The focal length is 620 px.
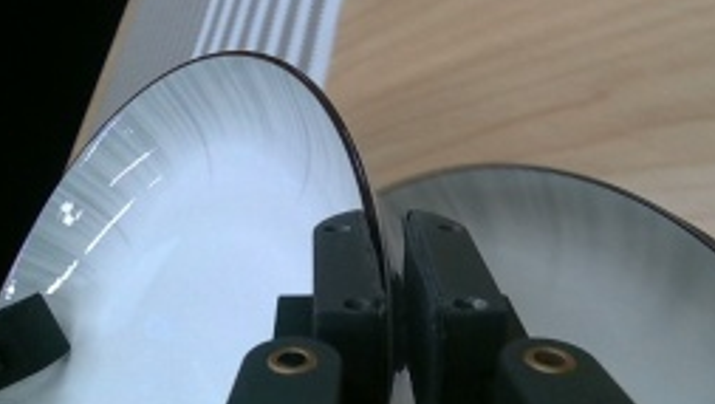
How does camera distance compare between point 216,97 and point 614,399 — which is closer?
point 614,399

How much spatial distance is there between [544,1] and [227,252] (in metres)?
0.146

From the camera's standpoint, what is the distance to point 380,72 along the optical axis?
278 mm

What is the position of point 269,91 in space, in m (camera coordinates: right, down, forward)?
(-0.024, -0.030, 0.170)

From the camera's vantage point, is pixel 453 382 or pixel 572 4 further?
pixel 572 4

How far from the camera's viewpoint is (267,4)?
382 mm

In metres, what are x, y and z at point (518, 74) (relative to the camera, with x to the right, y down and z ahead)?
(0.057, -0.045, 0.222)

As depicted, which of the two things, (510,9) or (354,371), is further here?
(510,9)

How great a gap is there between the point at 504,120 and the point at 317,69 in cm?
12.6

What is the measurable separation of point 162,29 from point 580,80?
38.7 centimetres

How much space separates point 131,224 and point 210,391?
0.069m

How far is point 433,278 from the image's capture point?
83 millimetres

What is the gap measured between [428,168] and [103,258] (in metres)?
0.121

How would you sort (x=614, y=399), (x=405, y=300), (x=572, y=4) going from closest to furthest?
(x=614, y=399), (x=405, y=300), (x=572, y=4)

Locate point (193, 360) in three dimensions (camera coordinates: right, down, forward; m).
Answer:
(-0.048, 0.046, 0.175)

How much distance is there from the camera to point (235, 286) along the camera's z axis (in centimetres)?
17.5

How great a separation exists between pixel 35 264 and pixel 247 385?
176 mm

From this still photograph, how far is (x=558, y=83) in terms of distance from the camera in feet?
0.686

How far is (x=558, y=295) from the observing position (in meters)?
0.165

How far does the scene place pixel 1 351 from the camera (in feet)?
0.624

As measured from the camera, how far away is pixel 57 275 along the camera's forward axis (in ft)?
0.689

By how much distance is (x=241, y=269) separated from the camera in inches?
6.90

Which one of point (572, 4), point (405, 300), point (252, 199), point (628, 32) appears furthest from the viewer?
point (572, 4)
